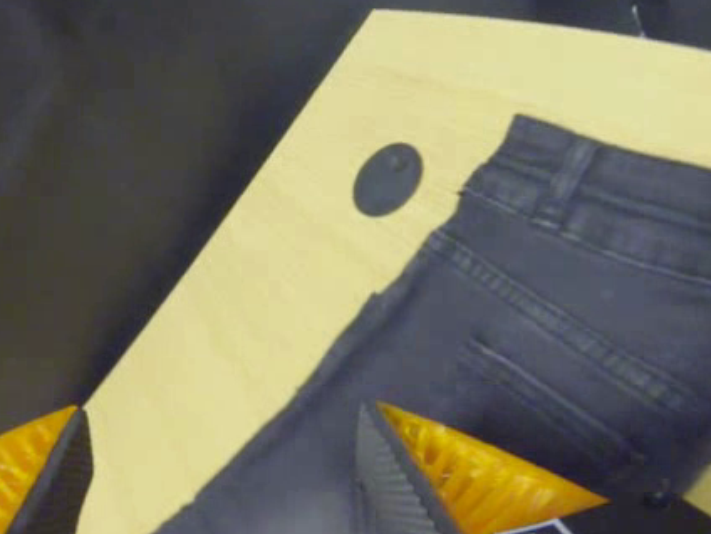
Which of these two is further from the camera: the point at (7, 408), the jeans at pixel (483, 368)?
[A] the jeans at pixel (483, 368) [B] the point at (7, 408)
B
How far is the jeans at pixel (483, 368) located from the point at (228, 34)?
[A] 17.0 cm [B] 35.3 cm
B
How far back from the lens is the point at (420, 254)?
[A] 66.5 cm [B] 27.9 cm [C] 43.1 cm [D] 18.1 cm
B
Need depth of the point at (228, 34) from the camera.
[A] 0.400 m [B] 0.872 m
A
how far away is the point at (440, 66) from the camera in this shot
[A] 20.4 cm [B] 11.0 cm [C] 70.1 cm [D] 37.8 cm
D
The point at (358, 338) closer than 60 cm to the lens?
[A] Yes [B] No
A
